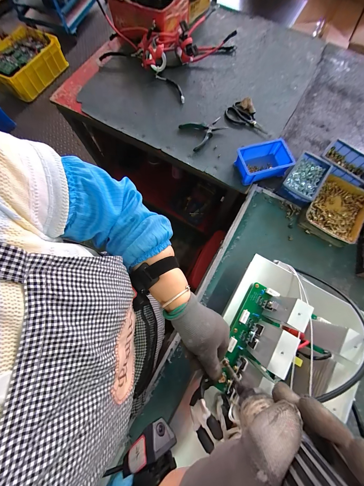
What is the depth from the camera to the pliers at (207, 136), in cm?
62.2
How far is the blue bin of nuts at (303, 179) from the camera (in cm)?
55.5
